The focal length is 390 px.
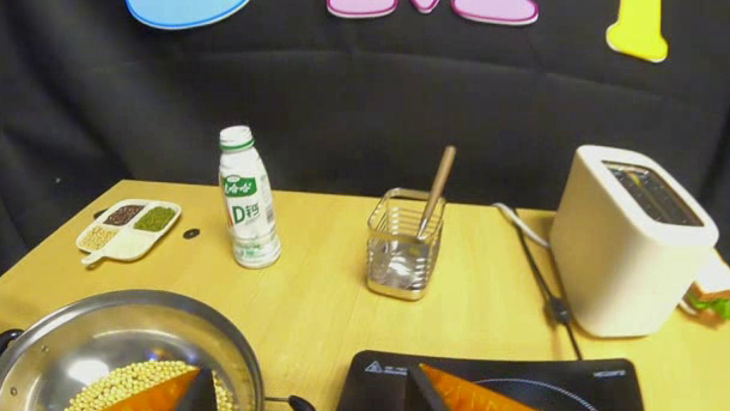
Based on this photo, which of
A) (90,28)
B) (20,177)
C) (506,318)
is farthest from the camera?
(20,177)

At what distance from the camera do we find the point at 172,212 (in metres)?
0.61

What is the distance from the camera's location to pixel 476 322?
41.5 cm

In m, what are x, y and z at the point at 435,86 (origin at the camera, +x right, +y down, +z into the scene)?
(0.130, -0.238, 0.653)

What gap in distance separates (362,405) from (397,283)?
0.20m

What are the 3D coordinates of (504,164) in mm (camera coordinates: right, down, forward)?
(278, -90, 724)

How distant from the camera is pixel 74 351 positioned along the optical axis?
272 millimetres

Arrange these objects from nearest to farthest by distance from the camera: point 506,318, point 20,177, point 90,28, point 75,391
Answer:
point 75,391 < point 506,318 < point 90,28 < point 20,177

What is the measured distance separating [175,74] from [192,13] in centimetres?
15.0

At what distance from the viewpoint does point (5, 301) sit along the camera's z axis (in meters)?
0.38

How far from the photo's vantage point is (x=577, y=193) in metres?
0.44

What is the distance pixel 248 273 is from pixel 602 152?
0.53 meters

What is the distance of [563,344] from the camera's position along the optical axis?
0.37 meters

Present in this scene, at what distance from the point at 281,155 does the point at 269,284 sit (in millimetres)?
366

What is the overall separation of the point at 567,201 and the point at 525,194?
288 mm

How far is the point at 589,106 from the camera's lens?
0.63 m

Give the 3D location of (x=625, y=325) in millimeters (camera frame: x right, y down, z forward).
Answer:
(300, 148, 341)

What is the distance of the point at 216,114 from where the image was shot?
0.71m

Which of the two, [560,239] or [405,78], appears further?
[405,78]

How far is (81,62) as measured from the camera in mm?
572

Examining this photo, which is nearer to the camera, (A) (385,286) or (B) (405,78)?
(A) (385,286)

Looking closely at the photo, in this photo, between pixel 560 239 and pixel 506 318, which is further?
pixel 560 239

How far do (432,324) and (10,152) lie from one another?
3.135 feet
